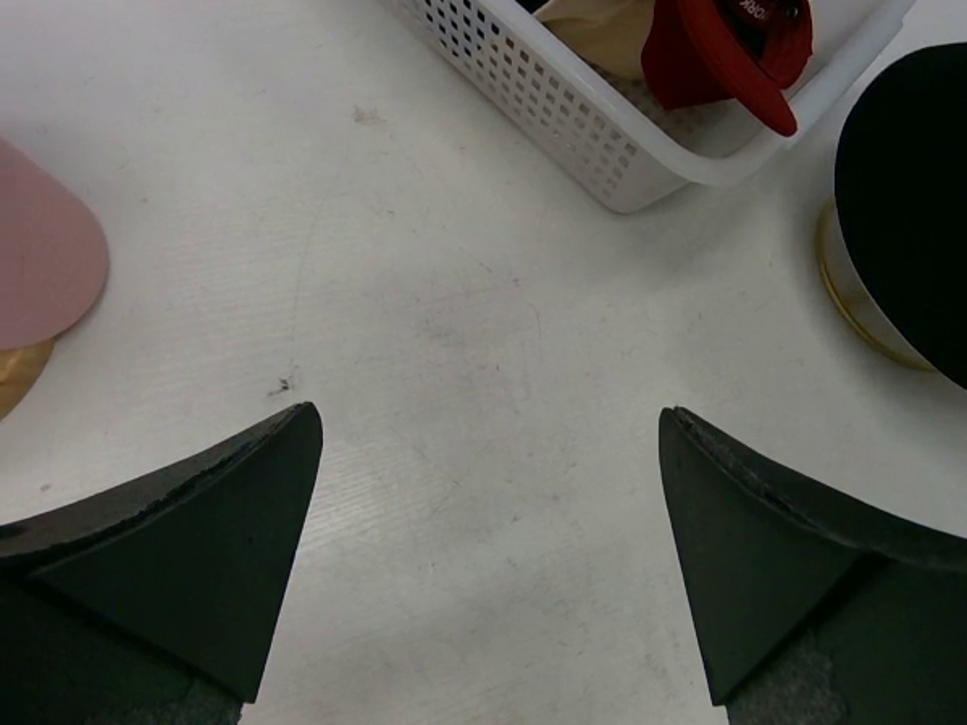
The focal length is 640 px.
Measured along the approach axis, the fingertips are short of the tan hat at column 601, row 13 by 269 millimetres.
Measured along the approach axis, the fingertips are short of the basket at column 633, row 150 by 189 millimetres.
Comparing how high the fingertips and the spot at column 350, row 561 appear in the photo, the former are higher.
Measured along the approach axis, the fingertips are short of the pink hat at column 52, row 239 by 125 millimetres.
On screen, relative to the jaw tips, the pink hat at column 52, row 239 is higher.
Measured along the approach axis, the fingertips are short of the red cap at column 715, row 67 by 143 millimetres.
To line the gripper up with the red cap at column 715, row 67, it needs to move 76 millimetres to the right.
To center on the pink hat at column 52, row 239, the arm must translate left.
